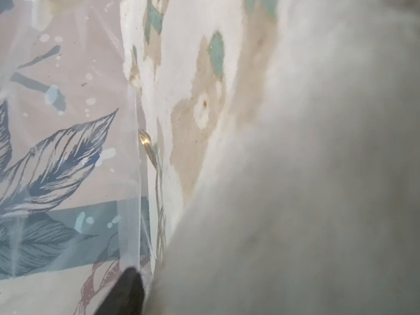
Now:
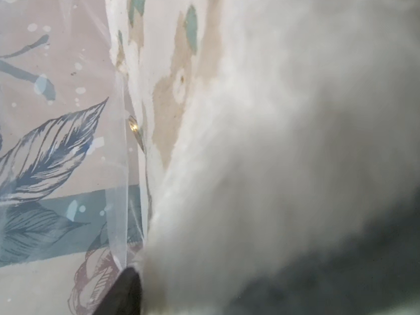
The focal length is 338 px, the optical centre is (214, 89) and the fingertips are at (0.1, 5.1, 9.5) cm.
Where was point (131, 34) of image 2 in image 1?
[146, 51]
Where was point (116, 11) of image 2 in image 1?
[131, 26]
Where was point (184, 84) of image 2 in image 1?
[207, 110]
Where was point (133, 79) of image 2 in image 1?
[147, 95]
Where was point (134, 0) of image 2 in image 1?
[151, 18]
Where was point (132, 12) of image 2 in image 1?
[148, 29]
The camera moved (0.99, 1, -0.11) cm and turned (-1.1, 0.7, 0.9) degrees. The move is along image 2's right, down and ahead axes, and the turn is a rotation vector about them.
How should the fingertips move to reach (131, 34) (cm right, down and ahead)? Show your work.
In image 1: (146, 51)
Lens distortion: small, but non-square pixels can throw off triangulation
Estimated depth ≈ 27.9 cm
Right of the camera ≈ -6.9 cm
Down from the camera ≈ -4.2 cm
From the fingertips = (right, down, depth) - fingertips = (-6.9, -4.2, 27.9) - (0.1, 5.1, 9.5) = (-7.0, -9.3, 18.4) cm
Would closing now pinch that exact spot? no
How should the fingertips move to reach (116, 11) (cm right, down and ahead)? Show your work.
In image 1: (131, 26)
Lens distortion: small
With the camera's turn undone = (131, 26) rotated by (1.1, -0.7, -0.9) degrees = (125, 20)
Parallax in x = 125 - 116 = 9 px, too small to triangulate
Estimated depth ≈ 31.1 cm
Right of the camera ≈ -9.0 cm
Down from the camera ≈ -6.7 cm
From the fingertips = (right, down, depth) - fingertips = (-9.0, -6.7, 31.1) - (0.1, 5.1, 9.5) = (-9.1, -11.8, 21.6) cm
Would closing now pinch that exact spot? no
